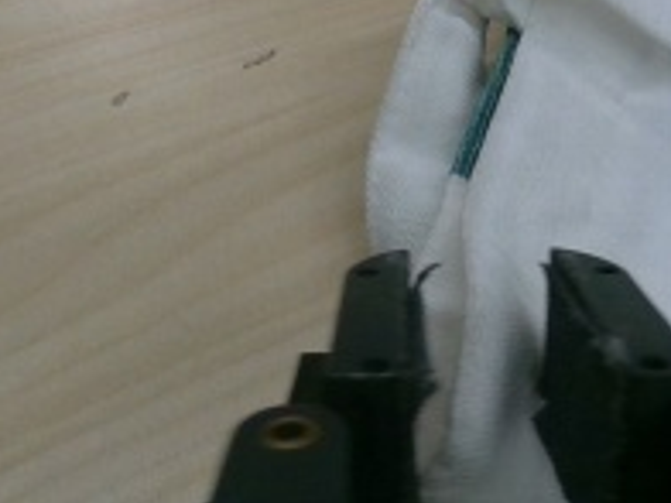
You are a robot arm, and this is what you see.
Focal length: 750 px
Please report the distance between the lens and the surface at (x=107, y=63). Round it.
Depth: 18 cm.
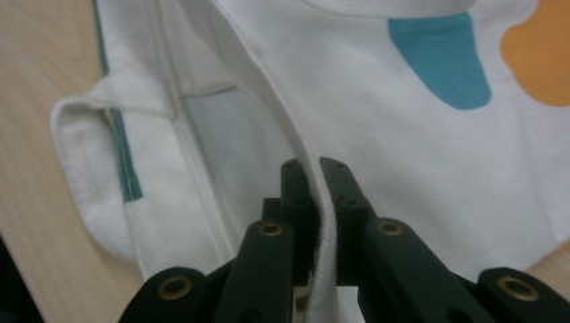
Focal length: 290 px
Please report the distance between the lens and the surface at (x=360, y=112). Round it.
Depth: 18 cm.
